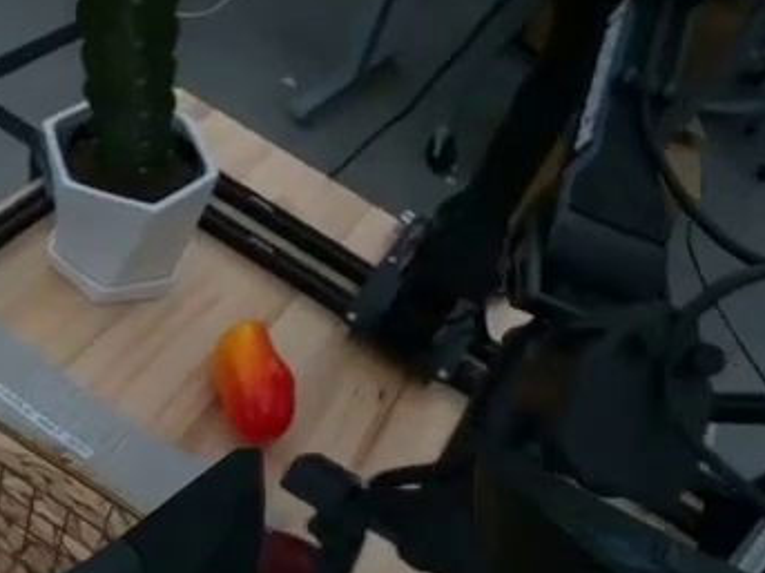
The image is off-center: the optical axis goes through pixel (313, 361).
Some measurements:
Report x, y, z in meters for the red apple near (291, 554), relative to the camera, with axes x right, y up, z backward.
[-0.016, -0.139, -0.523]
